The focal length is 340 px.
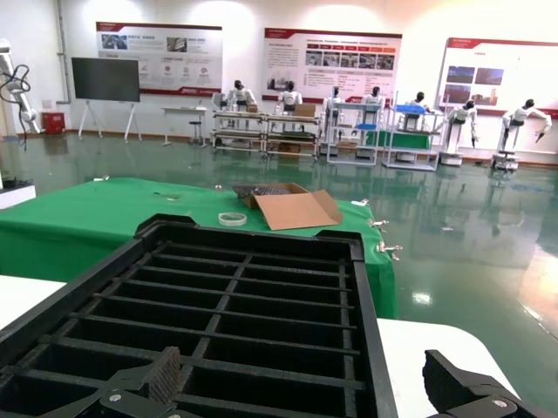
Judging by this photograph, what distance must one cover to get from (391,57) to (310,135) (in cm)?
208.0

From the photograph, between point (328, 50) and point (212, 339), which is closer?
point (212, 339)

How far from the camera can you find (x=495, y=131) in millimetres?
6133

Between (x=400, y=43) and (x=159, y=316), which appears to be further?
(x=400, y=43)

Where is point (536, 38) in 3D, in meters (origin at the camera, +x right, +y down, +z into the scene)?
(4.395, -2.969, 5.807)

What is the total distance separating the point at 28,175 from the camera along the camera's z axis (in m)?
4.105

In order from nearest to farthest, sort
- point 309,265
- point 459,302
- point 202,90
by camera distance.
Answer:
point 309,265 → point 459,302 → point 202,90

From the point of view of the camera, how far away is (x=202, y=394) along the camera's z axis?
0.973 feet

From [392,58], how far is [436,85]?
94.0 cm

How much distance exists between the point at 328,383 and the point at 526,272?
3.355 meters

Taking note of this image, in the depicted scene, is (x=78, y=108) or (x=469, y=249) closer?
(x=469, y=249)

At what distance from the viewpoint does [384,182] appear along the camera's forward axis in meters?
5.221

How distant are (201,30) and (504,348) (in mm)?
6854

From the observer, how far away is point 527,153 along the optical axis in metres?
6.191

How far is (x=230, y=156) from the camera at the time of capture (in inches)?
244.21

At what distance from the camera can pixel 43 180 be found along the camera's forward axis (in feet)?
13.043

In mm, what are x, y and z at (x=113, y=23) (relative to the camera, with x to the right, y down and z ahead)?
(-3234, -3649, 6540)

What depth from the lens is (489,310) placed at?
2317mm

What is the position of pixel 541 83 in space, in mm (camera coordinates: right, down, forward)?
(4542, -2233, 5877)

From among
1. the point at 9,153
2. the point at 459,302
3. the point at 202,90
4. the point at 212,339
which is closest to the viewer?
the point at 212,339

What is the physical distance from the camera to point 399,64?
6239mm

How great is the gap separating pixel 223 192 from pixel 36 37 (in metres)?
7.116

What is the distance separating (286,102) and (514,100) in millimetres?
4062
